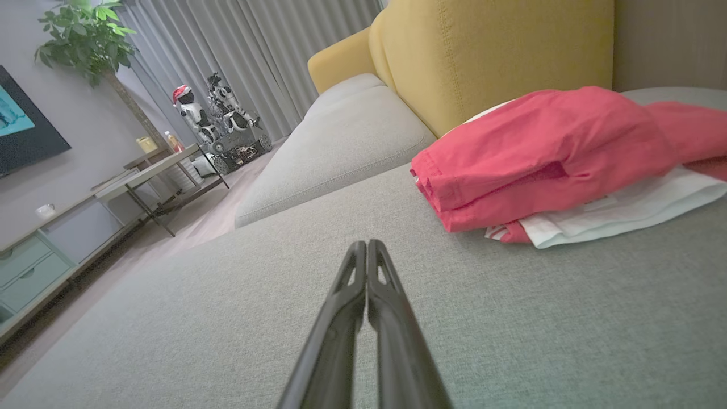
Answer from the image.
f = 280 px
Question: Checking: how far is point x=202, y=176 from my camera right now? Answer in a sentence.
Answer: Point x=202, y=176 has a depth from the camera of 3385 millimetres.

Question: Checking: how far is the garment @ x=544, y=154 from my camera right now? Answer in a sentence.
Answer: The garment @ x=544, y=154 has a depth from the camera of 179 millimetres.

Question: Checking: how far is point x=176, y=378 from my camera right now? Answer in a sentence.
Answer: Point x=176, y=378 has a depth from the camera of 244 millimetres.

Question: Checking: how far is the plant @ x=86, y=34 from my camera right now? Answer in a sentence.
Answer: The plant @ x=86, y=34 has a depth from the camera of 2318 millimetres.

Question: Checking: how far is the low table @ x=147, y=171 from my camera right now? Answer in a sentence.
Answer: The low table @ x=147, y=171 has a depth from the camera of 1915 millimetres.

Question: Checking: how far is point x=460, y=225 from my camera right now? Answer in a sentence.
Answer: Point x=460, y=225 has a depth from the camera of 213 millimetres.

